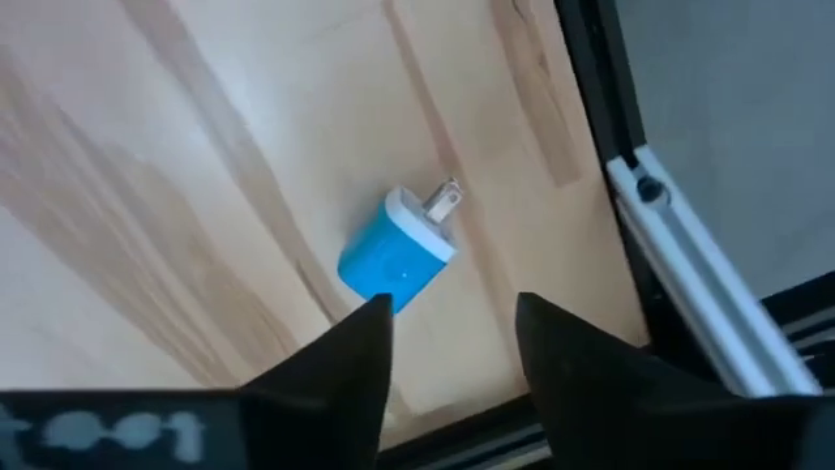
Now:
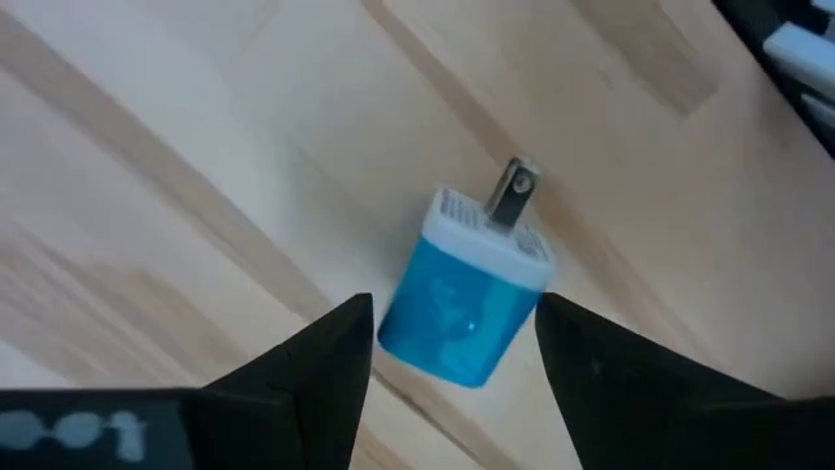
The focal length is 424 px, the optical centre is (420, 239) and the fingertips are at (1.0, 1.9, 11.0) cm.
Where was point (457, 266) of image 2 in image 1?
[403, 237]
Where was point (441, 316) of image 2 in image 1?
[384, 265]
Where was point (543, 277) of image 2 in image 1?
[451, 255]
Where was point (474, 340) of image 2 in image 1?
[402, 283]
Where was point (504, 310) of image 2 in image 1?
[425, 269]
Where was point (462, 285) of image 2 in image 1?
[403, 249]
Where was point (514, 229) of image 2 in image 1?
[441, 223]
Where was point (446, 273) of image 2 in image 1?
[395, 239]
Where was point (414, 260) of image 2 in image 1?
[373, 224]
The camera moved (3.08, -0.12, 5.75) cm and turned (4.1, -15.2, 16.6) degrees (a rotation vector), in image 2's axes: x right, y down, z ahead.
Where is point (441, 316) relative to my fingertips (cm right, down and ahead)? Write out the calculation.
Match in image 1: (384, 265)
Lens distortion: small
Without the rotation = (384, 265) rotated by (-4.1, 15.2, -16.6) degrees = (510, 289)
Disparity in x = 510 − 441 = 69 px
Pixels from centre = 510 − 420 = 90 px
Depth = (focal length × move right − pixels from centre × move ahead) / disparity = (424 × 3.08 − 90 × 5.75) / 69 = (1305.92 − 517.5) / 69 = 788.42 / 69 = 11.4 cm
Right of the camera = (x − centre x) × depth / focal length = (441 − 420) × 11.4 / 424 = 0.6 cm
Down from the camera = (y − centre y) × depth / focal length = (316 − 239) × 11.4 / 424 = 2.1 cm
Offset = (right, down, depth) − fingertips = (0.6, 2.1, 11.4) − (1.0, 1.9, 11.0) = (-0.4, 0.2, 0.4) cm
Between the fingers? yes
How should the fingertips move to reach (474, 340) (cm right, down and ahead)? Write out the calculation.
Match in image 1: (402, 283)
Lens distortion: small
Without the rotation = (402, 283) rotated by (-4.1, 15.2, -16.6) degrees = (534, 302)
Disparity in x = 534 − 474 = 60 px
Pixels from centre = 534 − 420 = 114 px
Depth = (focal length × move right − pixels from centre × move ahead) / disparity = (424 × 3.08 − 114 × 5.75) / 60 = (1305.92 − 655.5) / 60 = 650.42 / 60 = 10.8 cm
Right of the camera = (x − centre x) × depth / focal length = (474 − 420) × 10.8 / 424 = 1.4 cm
Down from the camera = (y − centre y) × depth / focal length = (340 − 239) × 10.8 / 424 = 2.6 cm
Offset = (right, down, depth) − fingertips = (1.4, 2.6, 10.8) − (1.0, 1.9, 11.0) = (0.4, 0.7, -0.2) cm
Between the fingers? yes
